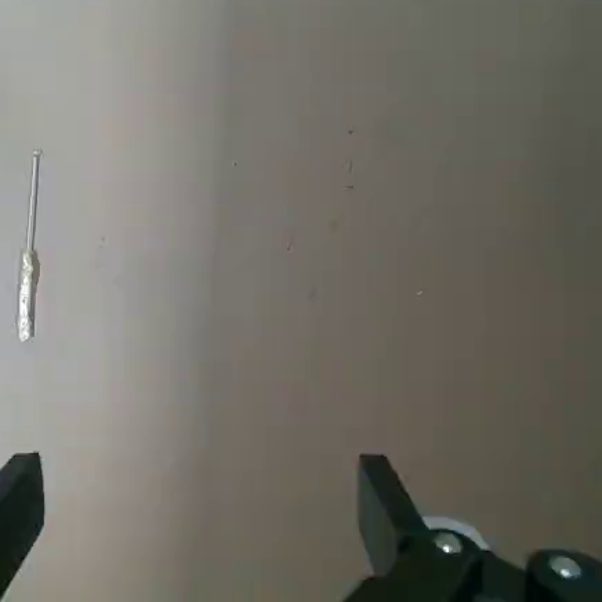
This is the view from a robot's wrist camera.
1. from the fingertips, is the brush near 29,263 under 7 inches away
No
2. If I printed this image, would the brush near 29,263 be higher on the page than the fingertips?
Yes
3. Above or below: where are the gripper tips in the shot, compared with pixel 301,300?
Below
